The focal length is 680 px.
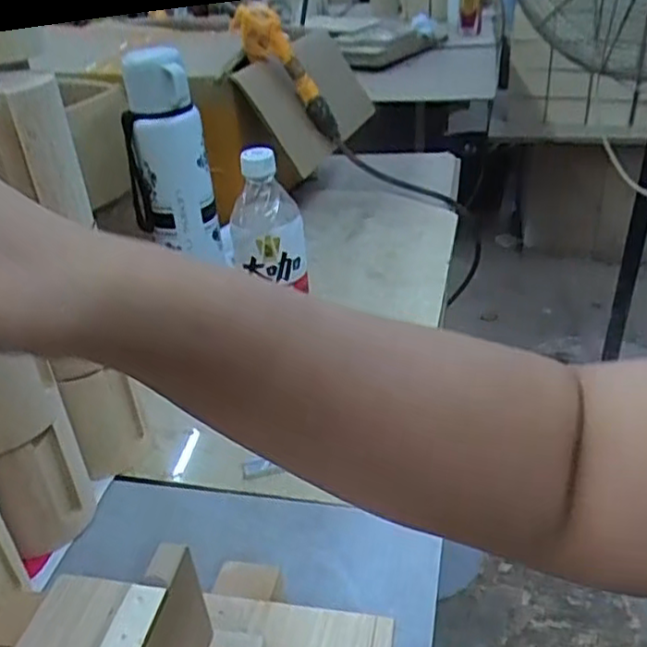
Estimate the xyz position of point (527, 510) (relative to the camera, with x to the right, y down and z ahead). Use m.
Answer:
(0.073, 0.067, 0.244)

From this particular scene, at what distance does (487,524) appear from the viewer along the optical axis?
0.818ft

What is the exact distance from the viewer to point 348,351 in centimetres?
21.8

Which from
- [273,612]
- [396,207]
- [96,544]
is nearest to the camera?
[273,612]

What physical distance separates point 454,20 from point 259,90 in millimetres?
1087

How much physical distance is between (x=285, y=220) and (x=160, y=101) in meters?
0.172

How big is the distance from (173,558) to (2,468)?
16.4 centimetres

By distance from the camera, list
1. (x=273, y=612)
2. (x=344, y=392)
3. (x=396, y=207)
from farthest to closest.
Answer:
(x=396, y=207)
(x=273, y=612)
(x=344, y=392)

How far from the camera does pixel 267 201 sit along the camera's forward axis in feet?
2.047

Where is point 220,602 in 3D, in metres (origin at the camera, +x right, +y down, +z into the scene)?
(-0.060, 0.163, 0.394)

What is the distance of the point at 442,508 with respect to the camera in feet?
0.795

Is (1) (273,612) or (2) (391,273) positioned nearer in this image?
(1) (273,612)

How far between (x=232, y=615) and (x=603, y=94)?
1848mm

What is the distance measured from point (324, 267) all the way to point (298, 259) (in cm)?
15.7

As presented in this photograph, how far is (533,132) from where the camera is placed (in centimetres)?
198.3

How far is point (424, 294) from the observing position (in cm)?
72.8

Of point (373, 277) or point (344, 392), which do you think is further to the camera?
point (373, 277)

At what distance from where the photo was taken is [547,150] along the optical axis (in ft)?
6.922

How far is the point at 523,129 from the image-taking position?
1950 millimetres

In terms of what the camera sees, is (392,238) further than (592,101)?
No

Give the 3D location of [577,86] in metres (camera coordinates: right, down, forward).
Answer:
(0.691, -0.646, 1.865)

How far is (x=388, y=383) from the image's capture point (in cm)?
22.2

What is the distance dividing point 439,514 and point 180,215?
1.767 feet
